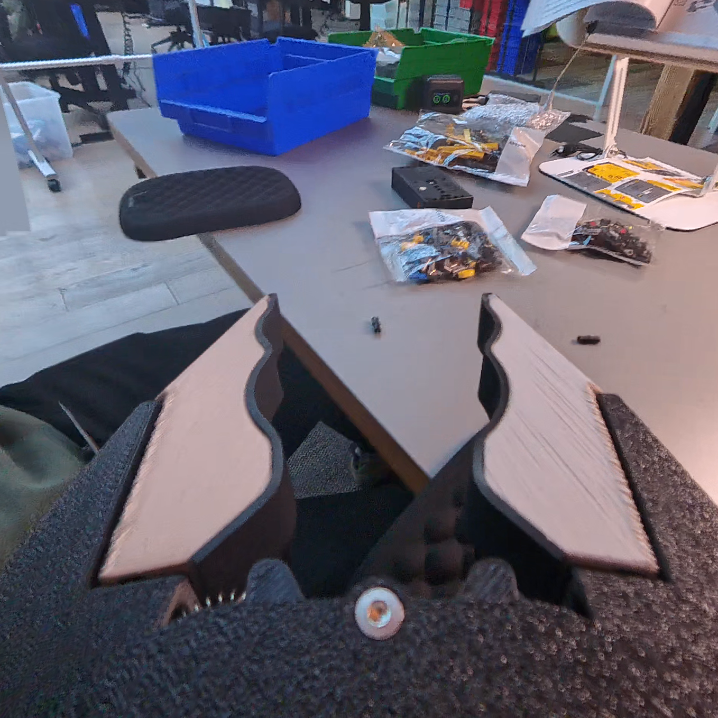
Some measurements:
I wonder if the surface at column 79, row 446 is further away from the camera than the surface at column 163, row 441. Yes
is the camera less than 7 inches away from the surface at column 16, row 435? No
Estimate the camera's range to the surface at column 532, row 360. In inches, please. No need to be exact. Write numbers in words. Four inches
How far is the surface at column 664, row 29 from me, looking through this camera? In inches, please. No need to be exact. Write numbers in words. Sixteen inches
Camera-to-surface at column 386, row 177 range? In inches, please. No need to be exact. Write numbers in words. Twenty-one inches
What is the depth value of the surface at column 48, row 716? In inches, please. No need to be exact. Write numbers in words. Two inches
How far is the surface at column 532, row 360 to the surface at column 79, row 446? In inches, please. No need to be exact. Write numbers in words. Fifteen inches
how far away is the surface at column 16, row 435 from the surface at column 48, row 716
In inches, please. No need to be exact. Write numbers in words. Fourteen inches
